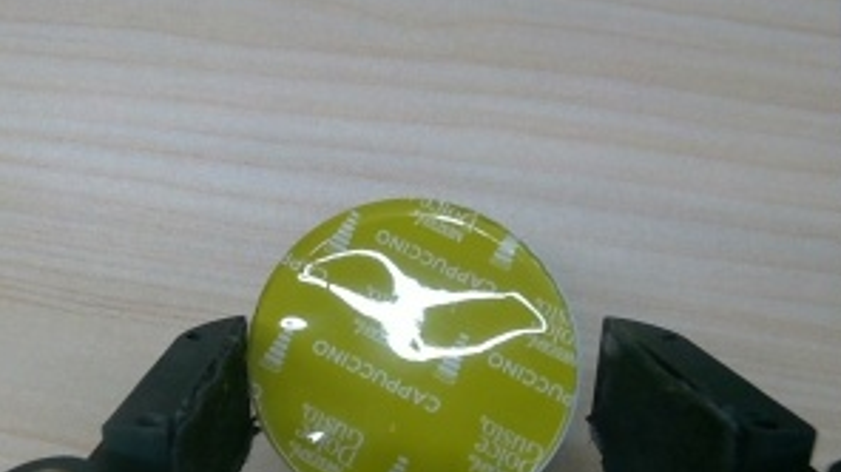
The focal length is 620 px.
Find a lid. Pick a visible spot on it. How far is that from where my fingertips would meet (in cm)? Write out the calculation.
Where the fingertips would meet: pixel (417, 354), depth ≈ 11.2 cm
Lid: pixel (413, 345), depth ≈ 8.3 cm
Ahead = object depth - fingertip depth = 8.3 - 11.2 = -2.9 cm
Right of the fingertips ≈ -0.3 cm
Down from the fingertips ≈ -0.3 cm
Total distance = √(ahead² + right² + down²) = √((-2.9)² + (-0.3)² + (-0.3)²) = 2.9 cm
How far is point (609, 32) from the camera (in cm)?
15.2
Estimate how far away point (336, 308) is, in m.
0.084
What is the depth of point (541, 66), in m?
0.151
